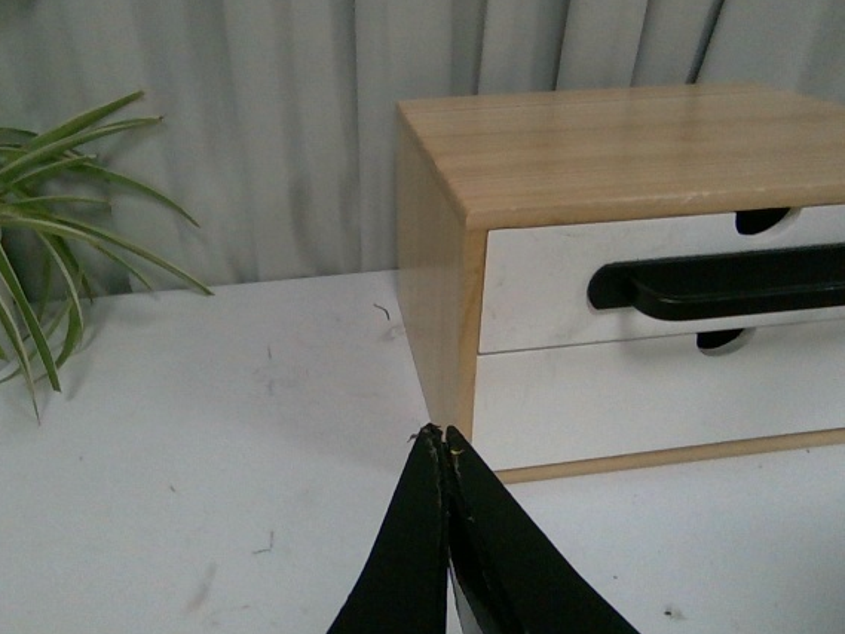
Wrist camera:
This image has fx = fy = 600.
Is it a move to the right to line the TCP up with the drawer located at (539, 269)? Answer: Yes
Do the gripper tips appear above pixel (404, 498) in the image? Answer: Yes
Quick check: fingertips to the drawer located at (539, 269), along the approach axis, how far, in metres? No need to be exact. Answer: 0.21 metres
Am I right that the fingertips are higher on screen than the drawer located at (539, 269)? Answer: No
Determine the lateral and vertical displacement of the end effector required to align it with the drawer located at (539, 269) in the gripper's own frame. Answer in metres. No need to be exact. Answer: Right: 0.08 metres, down: 0.08 metres
